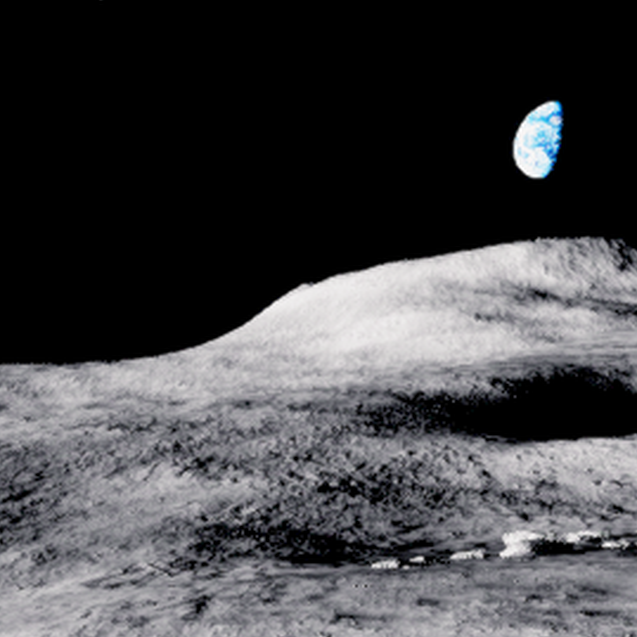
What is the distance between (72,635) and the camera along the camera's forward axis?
10038 mm

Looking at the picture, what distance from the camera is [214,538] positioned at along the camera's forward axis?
3532 cm

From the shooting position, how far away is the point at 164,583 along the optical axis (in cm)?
1998

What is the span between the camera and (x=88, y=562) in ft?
102

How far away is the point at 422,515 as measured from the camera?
1563 inches

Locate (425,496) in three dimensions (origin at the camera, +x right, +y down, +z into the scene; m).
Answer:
(6.65, 11.37, 46.00)

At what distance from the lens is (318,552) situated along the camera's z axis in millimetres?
27971

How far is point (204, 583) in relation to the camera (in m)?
17.3

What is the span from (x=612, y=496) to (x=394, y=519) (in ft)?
39.3

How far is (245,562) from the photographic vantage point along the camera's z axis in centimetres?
2641

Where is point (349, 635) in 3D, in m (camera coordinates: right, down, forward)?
(0.32, 3.27, 7.25)

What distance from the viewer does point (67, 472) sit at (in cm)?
6558

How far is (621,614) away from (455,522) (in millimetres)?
31325

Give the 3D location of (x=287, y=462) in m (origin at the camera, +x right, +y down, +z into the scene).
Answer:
(-2.60, 12.60, 62.55)
